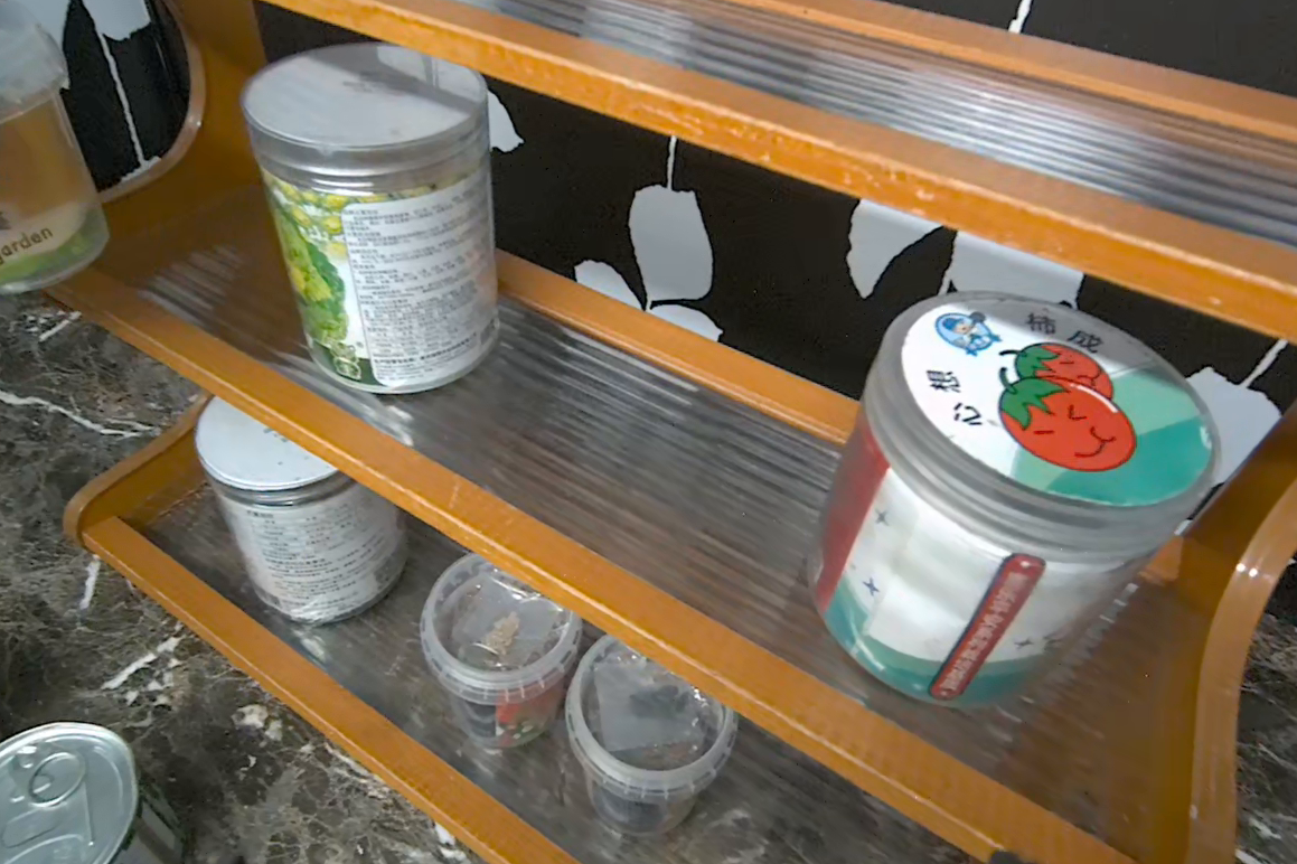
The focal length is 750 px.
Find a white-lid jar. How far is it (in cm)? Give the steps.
Location: (319, 535)
Edges: (210, 479), (387, 590)
Apparent size = √((387 − 210)² + (590 − 479)²) = 209 px
Physical size ≈ 10.5 cm
Distance from the camera = focal length × physical size / apparent size = 750 × 10.5 / 209 = 37.7 cm
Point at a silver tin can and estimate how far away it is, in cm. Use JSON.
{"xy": [44, 843], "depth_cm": 28.1}
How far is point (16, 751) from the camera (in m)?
0.301
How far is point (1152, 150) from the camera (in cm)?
17.7
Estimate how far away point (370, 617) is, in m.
0.414
